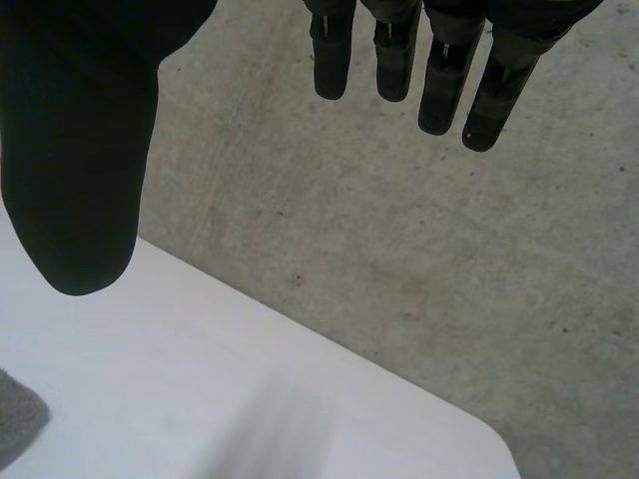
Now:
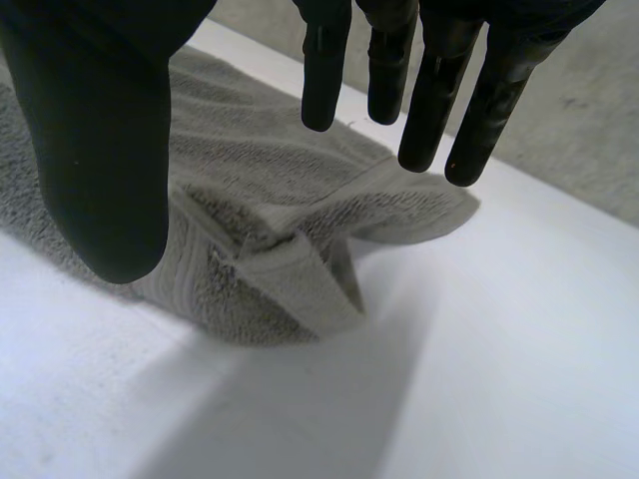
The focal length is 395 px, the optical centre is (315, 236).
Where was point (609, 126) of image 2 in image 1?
[435, 334]
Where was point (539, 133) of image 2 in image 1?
[388, 336]
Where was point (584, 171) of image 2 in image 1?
[423, 366]
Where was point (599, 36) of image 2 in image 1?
[419, 273]
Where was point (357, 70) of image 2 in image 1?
[243, 276]
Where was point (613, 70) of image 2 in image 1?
[432, 296]
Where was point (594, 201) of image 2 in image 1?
[434, 389]
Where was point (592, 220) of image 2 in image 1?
[432, 412]
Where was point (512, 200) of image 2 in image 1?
[369, 407]
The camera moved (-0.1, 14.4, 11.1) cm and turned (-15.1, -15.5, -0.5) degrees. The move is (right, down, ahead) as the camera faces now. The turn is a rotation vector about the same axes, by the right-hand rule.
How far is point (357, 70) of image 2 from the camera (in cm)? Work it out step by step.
In image 1: (243, 276)
Lens distortion: small
Corrected for the turn = (243, 276) rotated by (15.1, 15.5, 0.5) degrees = (351, 171)
Parallax in y = 171 - 70 = 101 px
Pixels from centre = 171 - 236 = -65 px
Depth = (focal length * move down - pixels from centre * move ahead) / parallax = (395 * 14.4 - (-65) * 11.1) / 101 = (5688 - (-721.5)) / 101 = 6409.5 / 101 = 63.5 cm
